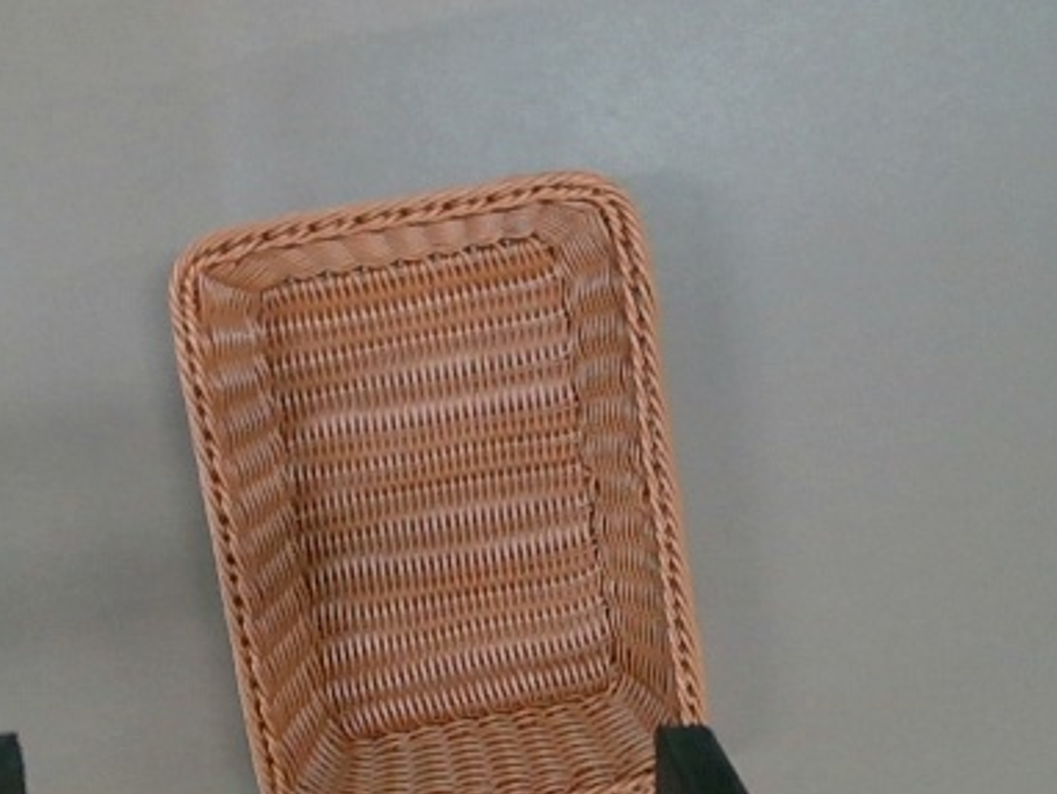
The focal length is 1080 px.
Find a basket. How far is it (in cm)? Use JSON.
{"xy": [421, 374], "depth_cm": 60.4}
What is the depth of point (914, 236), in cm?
59.0
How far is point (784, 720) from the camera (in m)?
0.627
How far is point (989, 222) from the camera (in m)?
0.587
